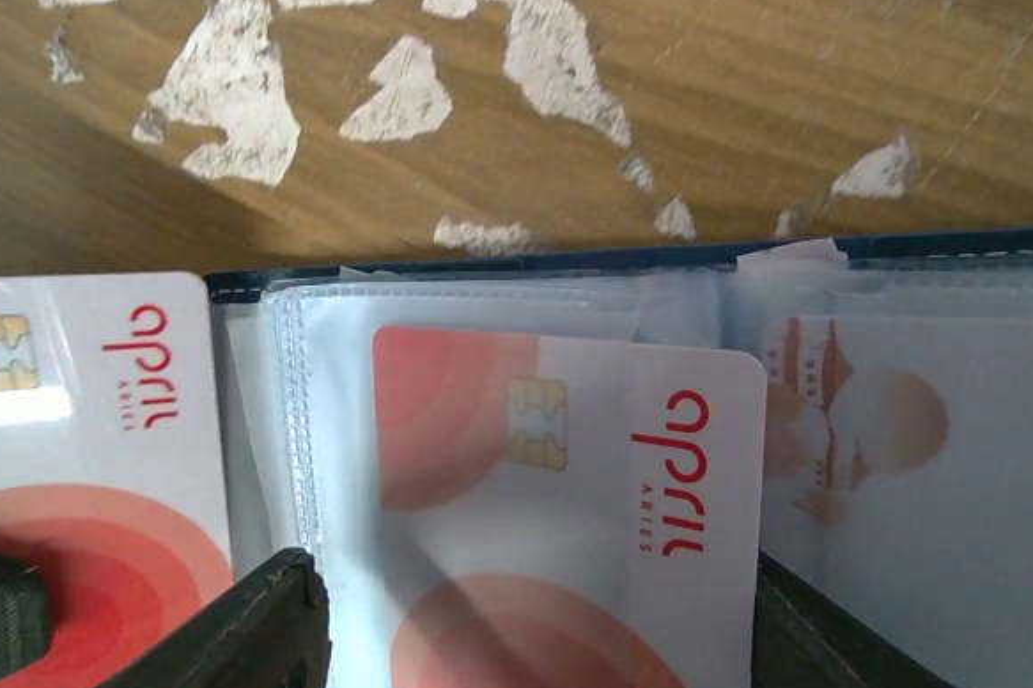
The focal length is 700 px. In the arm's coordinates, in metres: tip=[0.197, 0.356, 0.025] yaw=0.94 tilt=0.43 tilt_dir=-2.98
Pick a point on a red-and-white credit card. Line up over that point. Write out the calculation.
Red-and-white credit card: pixel (566, 523)
Spot straight below the gripper: (518, 587)
Error right in the picture ≈ 0.008 m
Error up in the picture ≈ 0.012 m
Picture right, in the arm's axes = (cos(yaw), sin(yaw)) = (cos(0.94), sin(0.94)) = (0.590, 0.808)
Picture up, in the arm's axes = (-sin(yaw), cos(yaw)) = (-0.808, 0.590)
Move = error right · picture right + error up · picture up = 0.008 · (0.590, 0.808) + 0.012 · (-0.808, 0.590) = (-0.005, 0.014) m
New position = tip + move = (0.197, 0.356) + (-0.005, 0.014) = (0.192, 0.370) m
Length of the move = √((-0.005)² + 0.014²) = 0.015 m
Lined up to begin with (within 0.02 m)? 0.015 < 0.02, so yes
